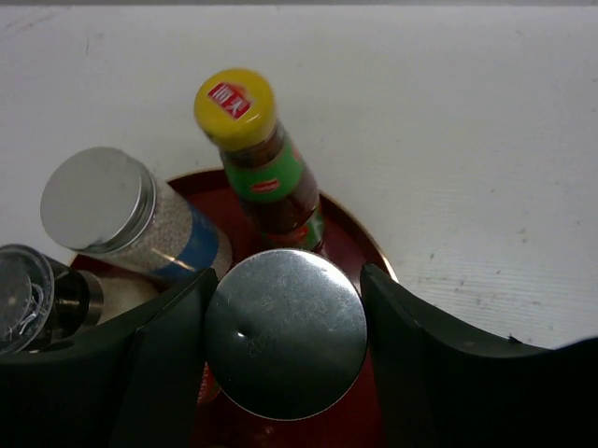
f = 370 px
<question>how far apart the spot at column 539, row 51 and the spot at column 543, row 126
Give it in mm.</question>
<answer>Estimated: 83 mm.</answer>
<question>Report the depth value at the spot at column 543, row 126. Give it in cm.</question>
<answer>It's roughly 32.8 cm from the lens.</answer>
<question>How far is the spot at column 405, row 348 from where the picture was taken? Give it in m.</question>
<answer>I'd say 0.089 m.</answer>
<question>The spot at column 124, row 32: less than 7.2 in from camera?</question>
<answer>No.</answer>
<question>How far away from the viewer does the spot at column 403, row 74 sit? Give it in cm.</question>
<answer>I'd say 36.2 cm.</answer>
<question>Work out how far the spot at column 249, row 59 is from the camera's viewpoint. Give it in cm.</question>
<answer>Somewhere near 39.1 cm.</answer>
